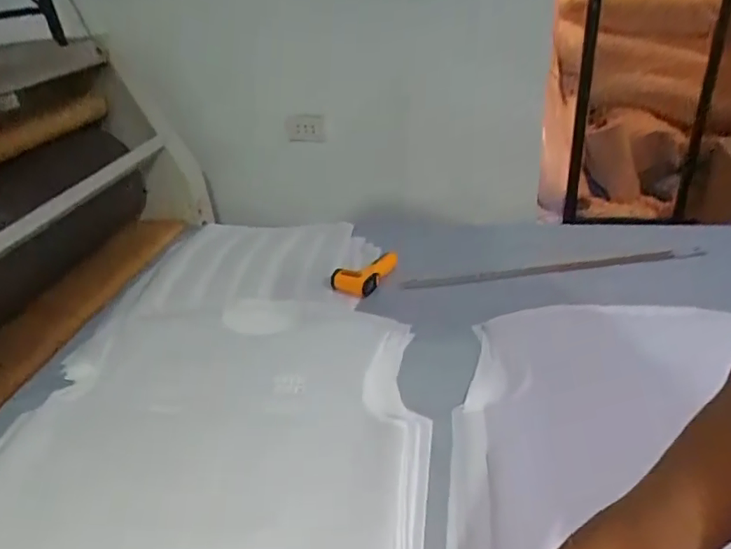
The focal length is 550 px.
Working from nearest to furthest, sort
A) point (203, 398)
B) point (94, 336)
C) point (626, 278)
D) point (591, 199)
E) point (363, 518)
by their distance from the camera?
point (363, 518)
point (203, 398)
point (94, 336)
point (626, 278)
point (591, 199)

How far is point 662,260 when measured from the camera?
1.101 metres

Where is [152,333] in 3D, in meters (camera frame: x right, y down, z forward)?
(-0.383, 0.107, 0.989)

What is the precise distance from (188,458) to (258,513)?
0.156m

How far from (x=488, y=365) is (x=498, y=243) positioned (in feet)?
1.459

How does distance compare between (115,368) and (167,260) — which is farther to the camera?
(167,260)

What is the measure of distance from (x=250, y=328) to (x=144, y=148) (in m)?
0.573

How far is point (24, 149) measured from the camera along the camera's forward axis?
1.056 m

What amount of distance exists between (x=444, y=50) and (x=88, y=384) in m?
0.774

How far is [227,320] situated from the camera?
102.1cm

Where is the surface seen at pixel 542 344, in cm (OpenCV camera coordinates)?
(29.4, 11.5, 91.0)

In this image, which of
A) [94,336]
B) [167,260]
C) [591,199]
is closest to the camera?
[94,336]

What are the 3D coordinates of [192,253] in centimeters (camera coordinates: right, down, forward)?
(-41.5, -5.1, 131.6)

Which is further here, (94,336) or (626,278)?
(626,278)

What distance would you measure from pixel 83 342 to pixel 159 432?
276 mm

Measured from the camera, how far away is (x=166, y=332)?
0.998 m

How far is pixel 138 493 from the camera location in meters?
0.721

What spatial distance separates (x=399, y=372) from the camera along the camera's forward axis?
36.12 inches

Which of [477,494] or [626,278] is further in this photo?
[626,278]

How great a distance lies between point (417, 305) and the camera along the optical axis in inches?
41.56

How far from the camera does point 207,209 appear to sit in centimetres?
147.0

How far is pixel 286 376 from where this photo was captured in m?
0.931

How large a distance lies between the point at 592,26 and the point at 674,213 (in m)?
0.866
